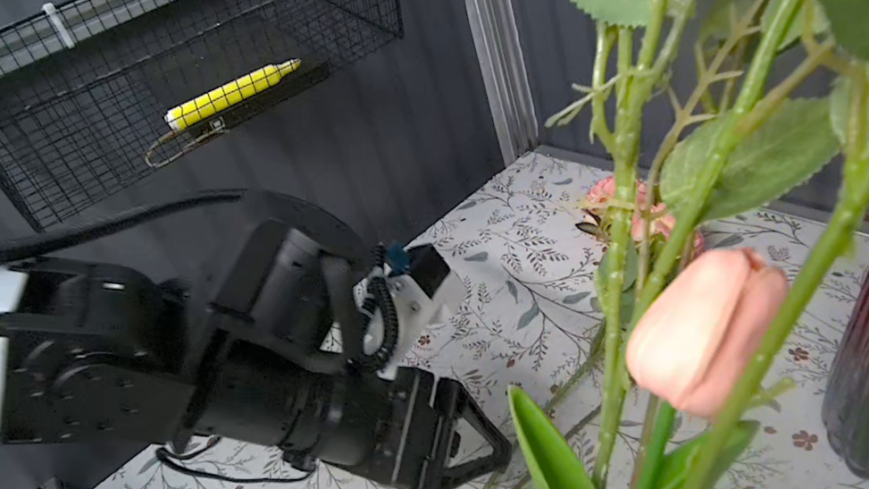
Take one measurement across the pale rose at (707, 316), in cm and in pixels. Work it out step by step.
Real span ≈ 4.4 cm
Opposite edges: (661, 397), (747, 250)
Span in the image = √((747 − 661)² + (397 − 250)²) = 170 px
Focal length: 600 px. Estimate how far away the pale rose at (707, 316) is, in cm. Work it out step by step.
Depth = focal length × real span ÷ span in the image = 600 × 4.4 ÷ 170 = 15.5 cm
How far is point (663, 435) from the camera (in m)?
0.18
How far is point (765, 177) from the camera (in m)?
0.15
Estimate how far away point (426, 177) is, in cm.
88.9
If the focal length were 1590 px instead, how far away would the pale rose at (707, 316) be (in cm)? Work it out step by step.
Depth = focal length × real span ÷ span in the image = 1590 × 4.4 ÷ 170 = 41.2 cm
